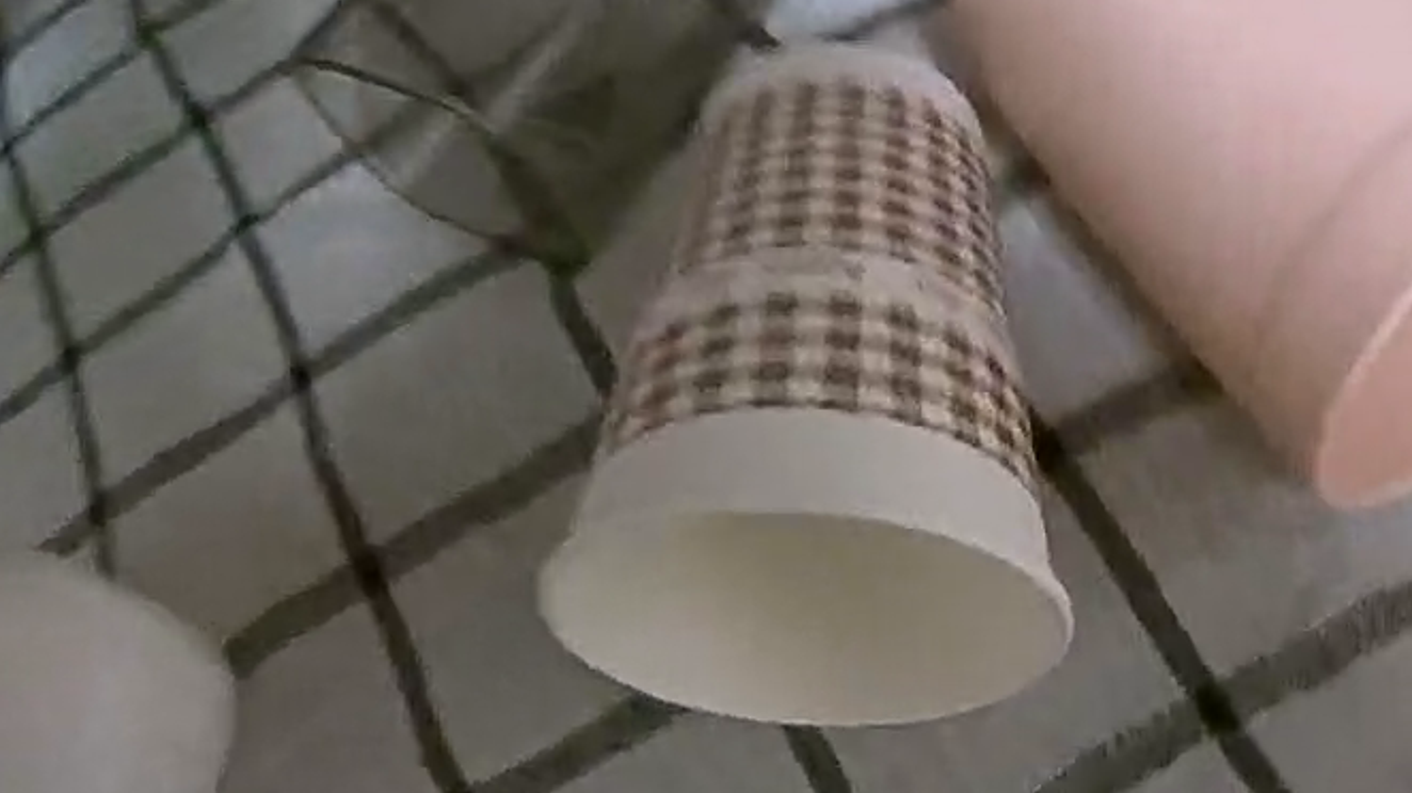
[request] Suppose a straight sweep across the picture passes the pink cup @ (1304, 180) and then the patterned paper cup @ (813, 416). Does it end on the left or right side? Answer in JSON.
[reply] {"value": "left"}
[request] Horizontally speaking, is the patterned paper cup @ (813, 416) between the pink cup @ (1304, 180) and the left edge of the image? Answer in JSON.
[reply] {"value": "yes"}
